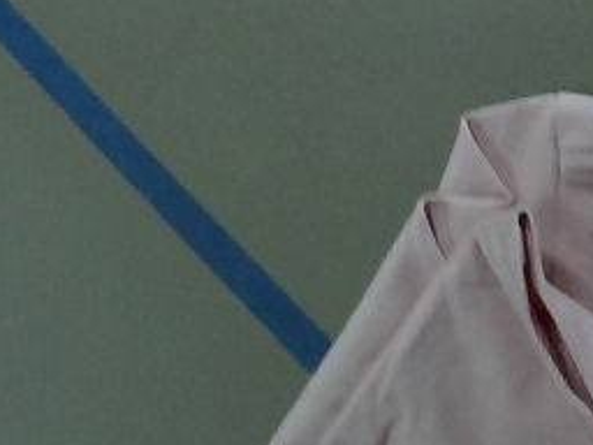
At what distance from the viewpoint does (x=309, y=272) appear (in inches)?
10.44

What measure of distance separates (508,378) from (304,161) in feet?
0.241

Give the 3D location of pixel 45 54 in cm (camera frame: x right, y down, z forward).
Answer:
(-6.8, -4.6, 29.4)

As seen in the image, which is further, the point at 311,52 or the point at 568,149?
the point at 311,52

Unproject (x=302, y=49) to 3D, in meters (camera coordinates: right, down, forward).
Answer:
(0.001, -0.042, 0.262)

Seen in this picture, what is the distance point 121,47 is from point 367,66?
0.228 ft

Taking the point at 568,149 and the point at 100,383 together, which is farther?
the point at 100,383

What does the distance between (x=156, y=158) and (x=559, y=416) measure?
0.121 meters

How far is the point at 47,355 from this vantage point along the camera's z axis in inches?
11.75

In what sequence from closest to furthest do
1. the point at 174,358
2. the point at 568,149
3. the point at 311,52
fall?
the point at 568,149, the point at 311,52, the point at 174,358

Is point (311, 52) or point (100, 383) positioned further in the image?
point (100, 383)

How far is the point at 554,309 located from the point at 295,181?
7.4 centimetres

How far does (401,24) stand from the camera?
25.0 centimetres

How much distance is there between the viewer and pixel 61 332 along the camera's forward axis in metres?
0.296

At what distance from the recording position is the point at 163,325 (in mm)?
283

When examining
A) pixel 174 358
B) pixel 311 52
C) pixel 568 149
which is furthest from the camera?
pixel 174 358

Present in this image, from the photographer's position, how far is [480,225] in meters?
0.232

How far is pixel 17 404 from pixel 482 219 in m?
0.143

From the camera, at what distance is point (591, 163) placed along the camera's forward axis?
0.220m

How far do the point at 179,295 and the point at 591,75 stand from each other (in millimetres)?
118

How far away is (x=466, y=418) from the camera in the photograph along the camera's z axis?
0.760 feet

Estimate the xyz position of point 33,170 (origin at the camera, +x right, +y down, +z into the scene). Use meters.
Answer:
(-0.070, -0.015, 0.297)

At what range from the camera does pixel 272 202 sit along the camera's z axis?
26.8 centimetres
